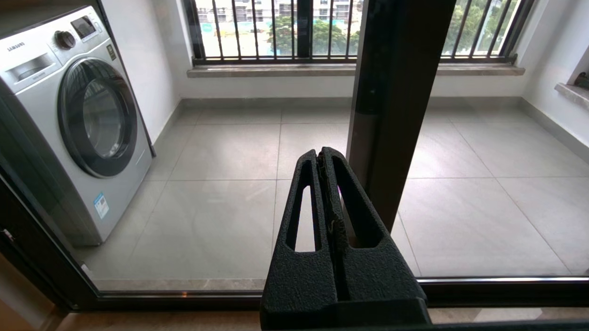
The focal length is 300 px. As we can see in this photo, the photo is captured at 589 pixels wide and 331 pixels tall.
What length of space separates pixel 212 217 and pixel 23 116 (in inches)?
31.78

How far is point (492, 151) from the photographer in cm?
178.8

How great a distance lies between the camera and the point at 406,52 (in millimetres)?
519

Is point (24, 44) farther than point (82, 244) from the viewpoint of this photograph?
No

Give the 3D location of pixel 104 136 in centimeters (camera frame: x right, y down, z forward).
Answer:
(-79.6, -12.2, 124.4)

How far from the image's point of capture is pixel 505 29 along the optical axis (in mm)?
2158

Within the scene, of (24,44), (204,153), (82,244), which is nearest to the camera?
(24,44)

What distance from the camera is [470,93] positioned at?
2247mm

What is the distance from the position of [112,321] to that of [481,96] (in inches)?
102.72

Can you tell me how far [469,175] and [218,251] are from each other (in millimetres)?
1381

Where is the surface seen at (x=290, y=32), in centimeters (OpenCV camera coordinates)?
(-4.0, -100.8, 228.8)

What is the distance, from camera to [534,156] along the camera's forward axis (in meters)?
1.73

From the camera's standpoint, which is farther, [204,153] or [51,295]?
[204,153]

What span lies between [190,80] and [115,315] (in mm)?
1680

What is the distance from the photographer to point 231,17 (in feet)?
7.33

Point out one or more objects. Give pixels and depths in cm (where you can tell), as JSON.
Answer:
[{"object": "dark stile", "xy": [397, 92], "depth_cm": 56.7}, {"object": "floor track", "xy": [505, 282]}]

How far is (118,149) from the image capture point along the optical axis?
1355 millimetres

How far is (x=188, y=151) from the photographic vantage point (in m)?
1.84
